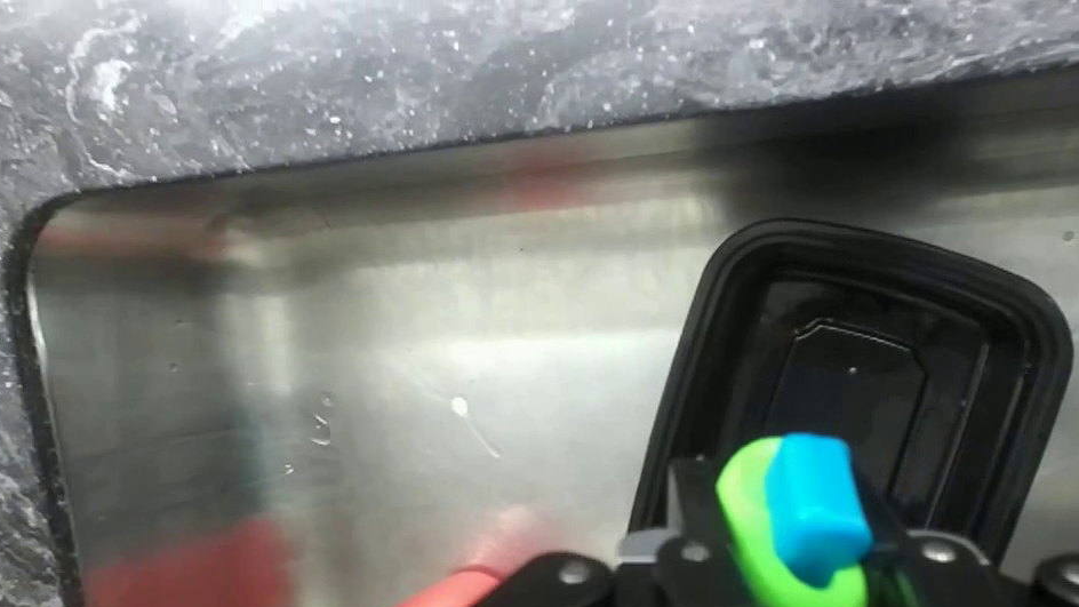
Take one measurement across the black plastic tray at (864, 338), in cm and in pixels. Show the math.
Physical size: about 15.6 cm
Edge pixels: (674, 360), (1041, 452)
Size in the image = sqrt((1041 - 674)^2 + (452 - 360)^2) = 378 px
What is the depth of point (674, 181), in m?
0.369
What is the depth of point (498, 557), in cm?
47.6
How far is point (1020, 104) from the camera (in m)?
0.247
